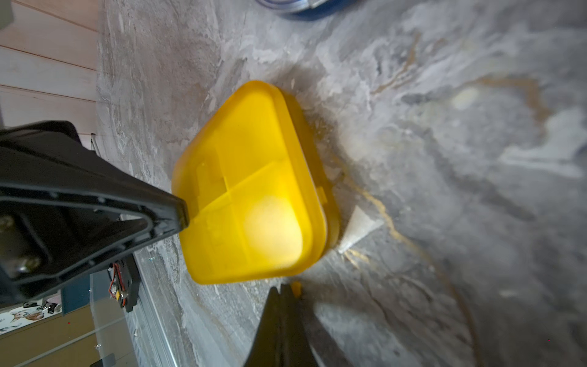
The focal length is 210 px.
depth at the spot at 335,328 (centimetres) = 8
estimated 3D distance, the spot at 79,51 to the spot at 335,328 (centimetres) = 58
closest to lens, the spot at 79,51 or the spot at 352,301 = spot at 352,301
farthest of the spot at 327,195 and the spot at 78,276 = spot at 78,276
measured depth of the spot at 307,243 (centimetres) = 7
